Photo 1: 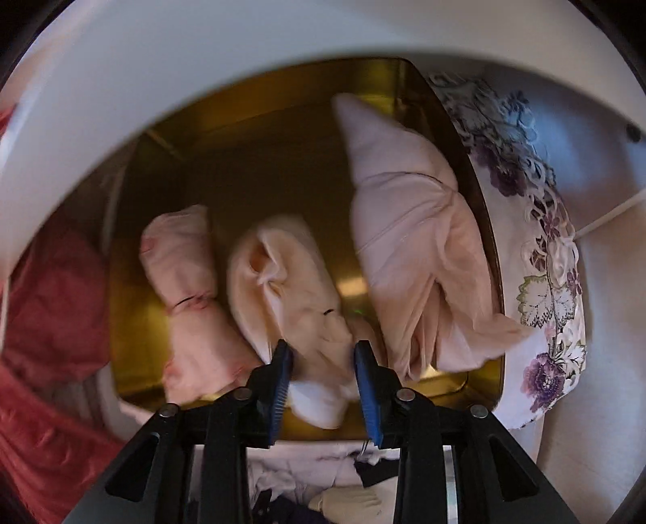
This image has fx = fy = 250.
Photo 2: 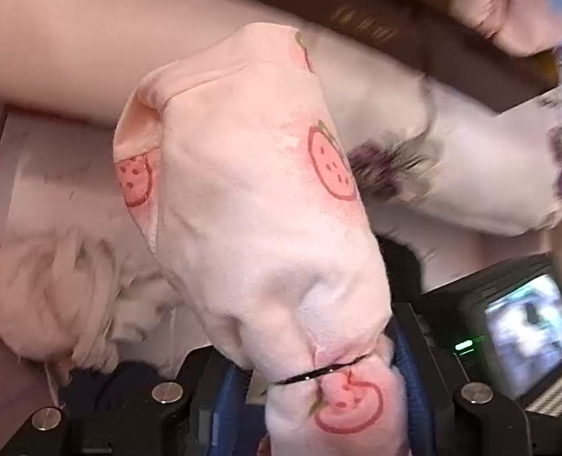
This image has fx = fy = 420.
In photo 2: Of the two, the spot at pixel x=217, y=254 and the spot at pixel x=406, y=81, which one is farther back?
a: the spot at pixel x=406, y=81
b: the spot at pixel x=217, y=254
a: the spot at pixel x=406, y=81
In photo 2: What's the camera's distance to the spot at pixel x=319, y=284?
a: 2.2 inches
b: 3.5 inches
b: 3.5 inches
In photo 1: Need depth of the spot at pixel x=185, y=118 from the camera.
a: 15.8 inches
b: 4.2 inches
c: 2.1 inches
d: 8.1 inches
d: 8.1 inches
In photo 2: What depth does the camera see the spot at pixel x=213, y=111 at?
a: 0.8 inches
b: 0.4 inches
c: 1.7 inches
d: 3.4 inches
d: 3.4 inches
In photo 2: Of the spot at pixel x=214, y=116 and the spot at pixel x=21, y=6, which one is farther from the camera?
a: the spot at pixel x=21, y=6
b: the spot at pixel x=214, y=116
a: the spot at pixel x=21, y=6
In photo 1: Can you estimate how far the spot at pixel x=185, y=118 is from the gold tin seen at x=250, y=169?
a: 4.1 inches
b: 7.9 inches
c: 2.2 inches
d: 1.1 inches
a: 4.1 inches
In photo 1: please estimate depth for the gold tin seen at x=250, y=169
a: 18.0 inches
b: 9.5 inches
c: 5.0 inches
b: 9.5 inches
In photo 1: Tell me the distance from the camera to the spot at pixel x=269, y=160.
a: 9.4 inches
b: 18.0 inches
a: 9.4 inches
